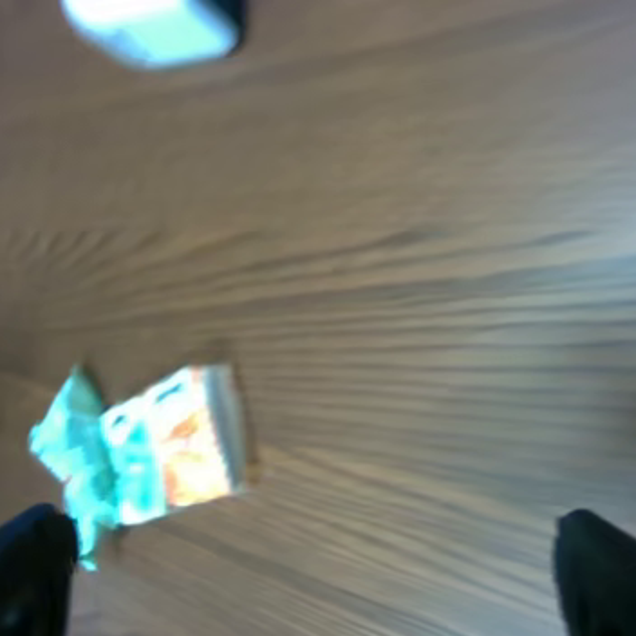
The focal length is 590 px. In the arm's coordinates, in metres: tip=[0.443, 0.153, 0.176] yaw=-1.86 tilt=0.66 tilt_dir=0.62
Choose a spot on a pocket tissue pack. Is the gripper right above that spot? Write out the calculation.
Pocket tissue pack: pixel (145, 458)
Where the gripper would land: (555, 390)
Error right in the picture ≈ -0.228 m
Error up in the picture ≈ -0.058 m
Picture right, in the arm's axes = (cos(yaw), sin(yaw)) = (cos(-1.86), sin(-1.86)) = (-0.285, -0.958)
Picture up, in the arm's axes = (-sin(yaw), cos(yaw)) = (0.958, -0.285)
Move = error right × picture right + error up × picture up = -0.228 × (-0.285, -0.958) + (-0.058) × (0.958, -0.285) = (0.009, 0.235) m
Goal = tip + move = (0.443, 0.153) + (0.009, 0.235) = (0.452, 0.388) m
Distance to move = √(0.009² + 0.235²) = 0.235 m
Lined up (within 0.02 m)? 0.235 ≥ 0.02, so no
